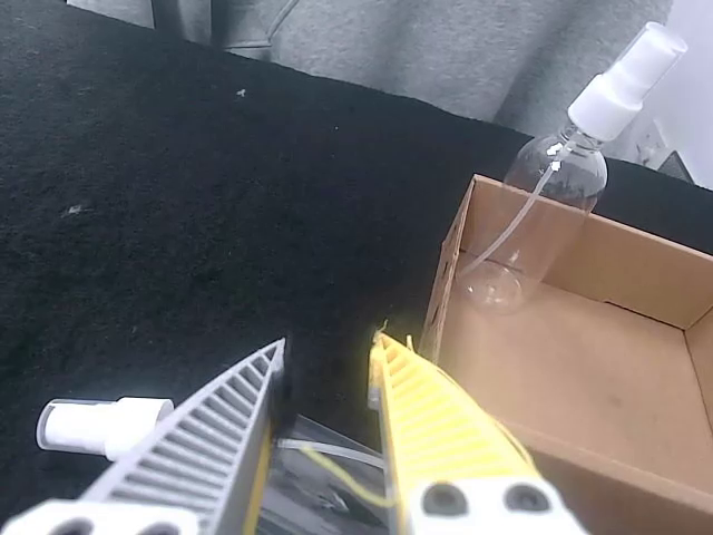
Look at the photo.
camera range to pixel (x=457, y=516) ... 3.0 inches
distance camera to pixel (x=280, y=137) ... 15.2 inches
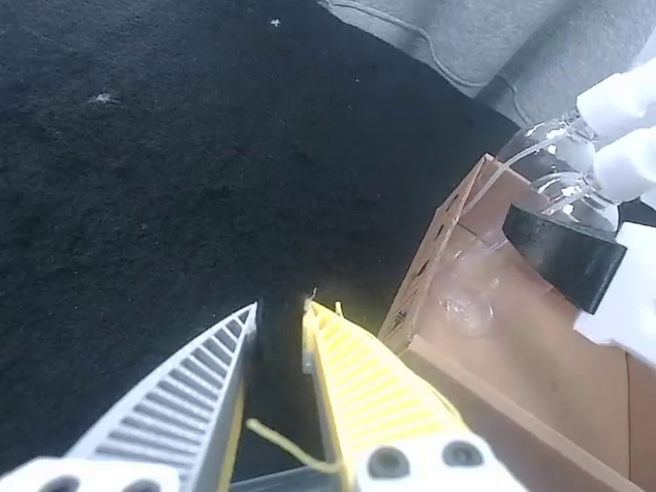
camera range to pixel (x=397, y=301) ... 9.9 inches
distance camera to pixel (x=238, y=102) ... 12.5 inches
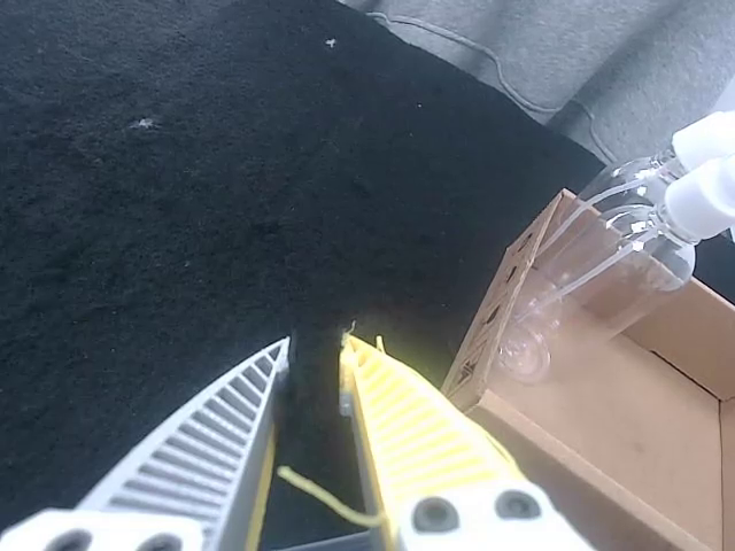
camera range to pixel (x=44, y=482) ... 6.7 inches
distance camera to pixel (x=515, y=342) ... 10.8 inches
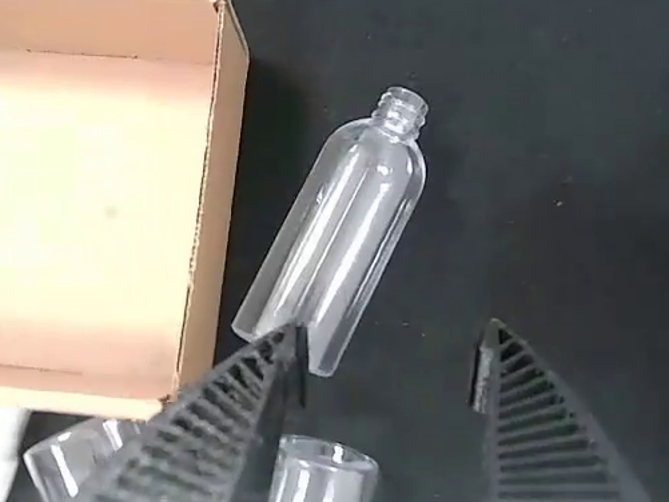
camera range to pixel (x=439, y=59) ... 9.9 inches
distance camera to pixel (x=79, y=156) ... 10.5 inches
